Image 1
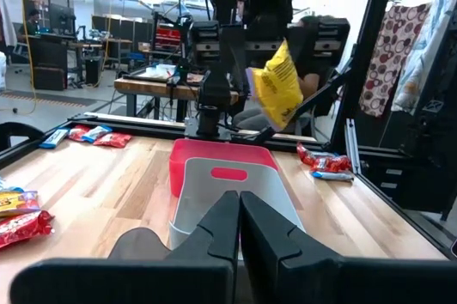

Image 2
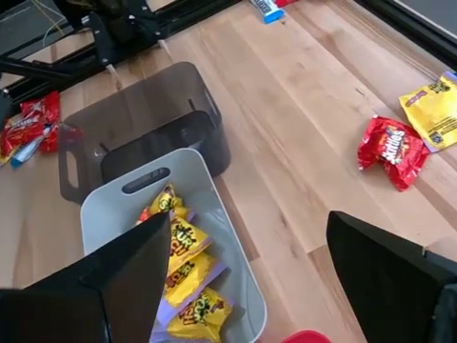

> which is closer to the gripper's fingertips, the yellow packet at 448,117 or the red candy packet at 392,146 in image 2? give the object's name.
The red candy packet.
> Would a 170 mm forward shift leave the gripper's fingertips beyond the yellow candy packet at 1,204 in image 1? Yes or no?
No.
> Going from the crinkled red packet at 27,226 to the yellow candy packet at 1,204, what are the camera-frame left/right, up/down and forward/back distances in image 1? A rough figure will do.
Left 58 mm, up 20 mm, forward 33 mm.
